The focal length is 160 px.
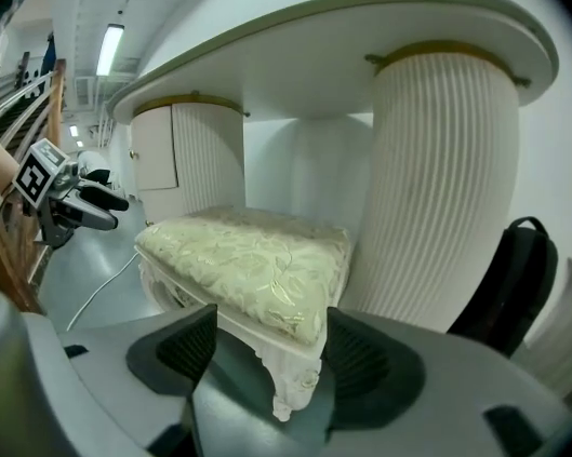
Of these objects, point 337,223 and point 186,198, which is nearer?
point 186,198

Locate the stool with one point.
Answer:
[247,266]

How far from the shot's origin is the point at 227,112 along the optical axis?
1.368 ft

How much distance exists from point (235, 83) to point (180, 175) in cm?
27.7

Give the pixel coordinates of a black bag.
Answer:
[505,281]

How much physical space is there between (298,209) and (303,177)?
0.150 meters

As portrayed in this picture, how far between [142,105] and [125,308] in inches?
33.17

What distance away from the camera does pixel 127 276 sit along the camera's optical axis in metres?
0.707

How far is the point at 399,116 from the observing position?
0.197 m

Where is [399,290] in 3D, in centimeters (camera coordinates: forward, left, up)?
(24.1, -19.3, -10.2)

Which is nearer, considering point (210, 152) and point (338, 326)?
point (338, 326)

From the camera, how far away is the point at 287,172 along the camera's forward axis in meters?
0.757

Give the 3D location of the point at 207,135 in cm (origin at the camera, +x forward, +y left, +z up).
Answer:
(38.9, 21.4, 26.2)

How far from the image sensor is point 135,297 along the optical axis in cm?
58.7

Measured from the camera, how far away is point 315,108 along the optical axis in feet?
1.646

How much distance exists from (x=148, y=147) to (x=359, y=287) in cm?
63.9

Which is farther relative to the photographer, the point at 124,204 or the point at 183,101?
the point at 183,101

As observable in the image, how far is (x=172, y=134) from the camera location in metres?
0.337

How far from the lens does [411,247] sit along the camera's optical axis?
219 millimetres
